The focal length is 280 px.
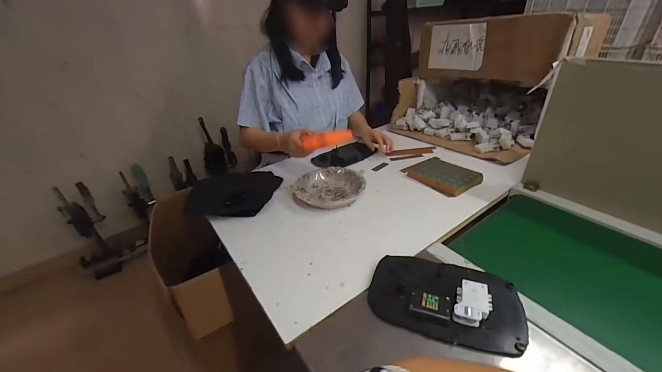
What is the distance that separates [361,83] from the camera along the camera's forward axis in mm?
2327

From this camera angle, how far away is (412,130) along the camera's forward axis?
1.134 meters

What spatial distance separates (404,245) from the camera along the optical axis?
0.597m

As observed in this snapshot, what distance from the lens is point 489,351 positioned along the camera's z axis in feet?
1.282

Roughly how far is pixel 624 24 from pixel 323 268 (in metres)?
2.063

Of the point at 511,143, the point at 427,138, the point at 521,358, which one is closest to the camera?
the point at 521,358

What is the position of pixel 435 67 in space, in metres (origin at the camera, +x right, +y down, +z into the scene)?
(0.416, -0.476, 1.140)

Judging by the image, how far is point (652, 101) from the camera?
54.6cm

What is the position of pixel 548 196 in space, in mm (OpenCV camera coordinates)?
(527, 25, 690)

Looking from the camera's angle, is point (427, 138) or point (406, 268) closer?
point (406, 268)

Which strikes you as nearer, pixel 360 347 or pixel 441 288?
pixel 360 347

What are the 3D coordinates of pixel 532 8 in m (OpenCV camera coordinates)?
(1.286, -1.133, 1.820)

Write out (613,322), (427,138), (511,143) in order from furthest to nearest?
1. (427,138)
2. (511,143)
3. (613,322)

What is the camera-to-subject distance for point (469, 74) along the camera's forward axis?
1.043 metres

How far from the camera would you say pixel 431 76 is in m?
1.175

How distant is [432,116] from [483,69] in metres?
0.232

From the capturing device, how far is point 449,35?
1.049m

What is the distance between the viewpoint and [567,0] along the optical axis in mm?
1632

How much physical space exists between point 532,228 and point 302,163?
0.689 metres

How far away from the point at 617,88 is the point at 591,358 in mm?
511

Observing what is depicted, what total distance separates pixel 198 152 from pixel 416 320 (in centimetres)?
177.8

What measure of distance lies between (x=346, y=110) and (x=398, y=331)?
844mm

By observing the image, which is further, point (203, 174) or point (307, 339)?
point (203, 174)
